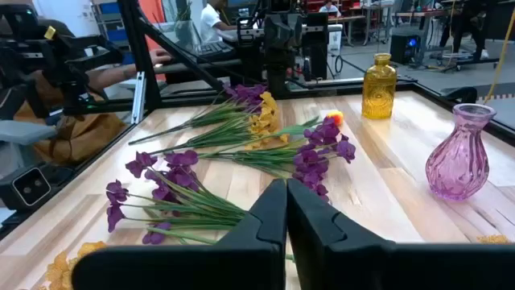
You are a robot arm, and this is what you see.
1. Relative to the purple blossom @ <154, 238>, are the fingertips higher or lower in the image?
The fingertips are higher in the image.
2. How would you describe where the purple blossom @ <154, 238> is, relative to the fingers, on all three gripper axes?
The purple blossom @ <154, 238> is 5.2 inches left, 5.8 inches down and 5.7 inches forward.
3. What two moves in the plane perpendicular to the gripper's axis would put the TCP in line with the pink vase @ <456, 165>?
To line the gripper up with the pink vase @ <456, 165> in its own frame, it should move 8.4 inches right and 2.7 inches down.
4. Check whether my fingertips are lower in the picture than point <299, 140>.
Yes.
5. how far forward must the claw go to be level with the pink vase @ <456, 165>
6.8 inches in the pointing direction.
